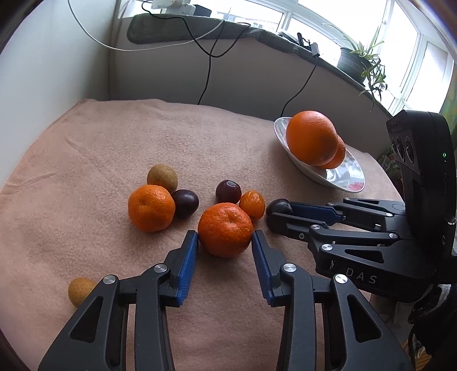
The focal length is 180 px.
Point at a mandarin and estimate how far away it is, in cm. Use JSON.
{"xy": [226, 228], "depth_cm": 11.2}
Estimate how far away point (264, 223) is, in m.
0.161
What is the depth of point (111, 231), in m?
0.117
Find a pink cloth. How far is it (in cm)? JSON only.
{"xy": [114, 137], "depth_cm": 19.0}
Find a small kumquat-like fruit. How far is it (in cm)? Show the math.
Position in the image: (252, 204)
Edges: (243, 193), (263, 214)
Size in pixels = √((263 - 243)² + (214 - 193)²) = 29 px
True size ≈ 2.6 cm
Depth = focal length × true size / size in pixels = 180 × 2.6 / 29 = 16.1 cm
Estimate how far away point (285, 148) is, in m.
0.209
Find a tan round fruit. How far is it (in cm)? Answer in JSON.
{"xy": [162, 178], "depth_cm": 14.4}
